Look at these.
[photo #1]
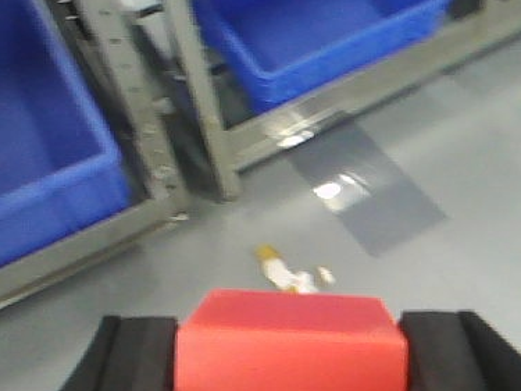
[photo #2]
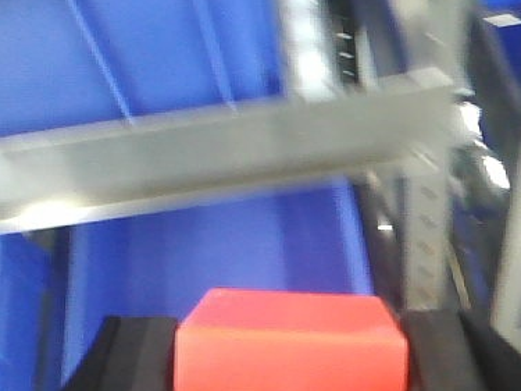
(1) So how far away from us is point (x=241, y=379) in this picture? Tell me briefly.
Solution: 0.10 m from the camera.
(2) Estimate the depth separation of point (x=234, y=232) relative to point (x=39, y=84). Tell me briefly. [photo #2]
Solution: Roughly 0.57 m.
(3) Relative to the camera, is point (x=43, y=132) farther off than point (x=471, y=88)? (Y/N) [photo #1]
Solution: N.
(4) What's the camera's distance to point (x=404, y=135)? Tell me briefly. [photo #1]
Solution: About 1.46 m.
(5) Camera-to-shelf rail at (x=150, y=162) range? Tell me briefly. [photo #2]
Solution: It's about 0.51 m away.
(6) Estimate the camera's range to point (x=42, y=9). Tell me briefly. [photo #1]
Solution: Roughly 1.27 m.
